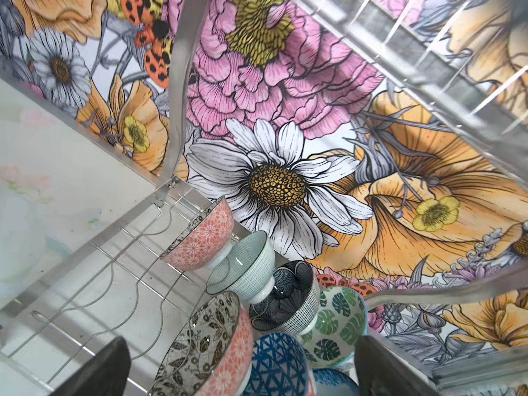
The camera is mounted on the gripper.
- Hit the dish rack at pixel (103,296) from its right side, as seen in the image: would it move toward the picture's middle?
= no
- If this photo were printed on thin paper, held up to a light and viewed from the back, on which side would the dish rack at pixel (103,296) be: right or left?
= right
